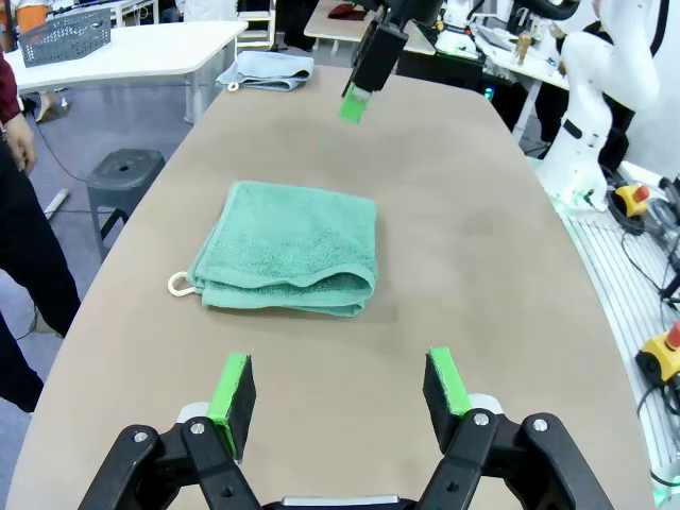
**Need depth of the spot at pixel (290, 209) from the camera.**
45.8 cm

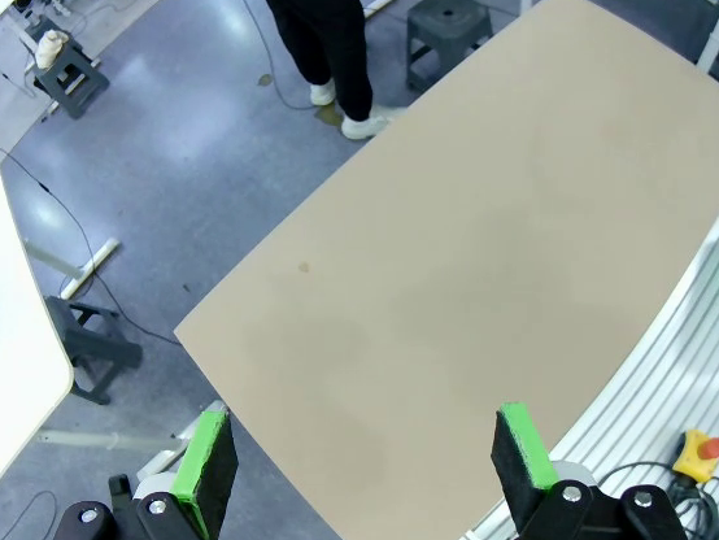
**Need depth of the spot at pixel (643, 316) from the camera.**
66.9 cm

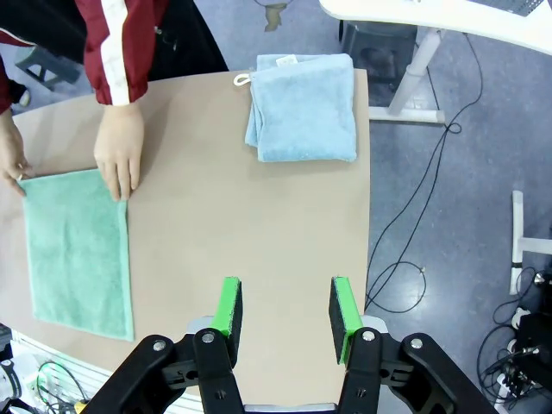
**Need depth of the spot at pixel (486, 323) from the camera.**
121.0 cm

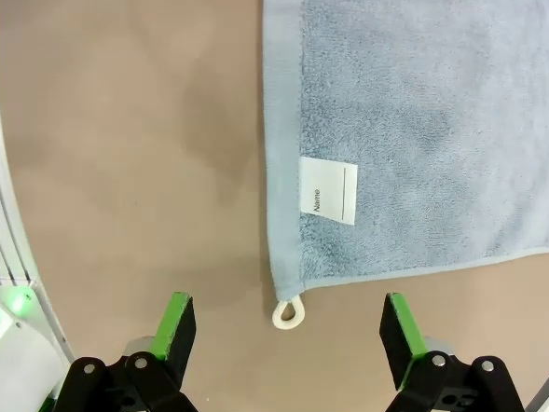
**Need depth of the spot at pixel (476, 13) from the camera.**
14.9 cm

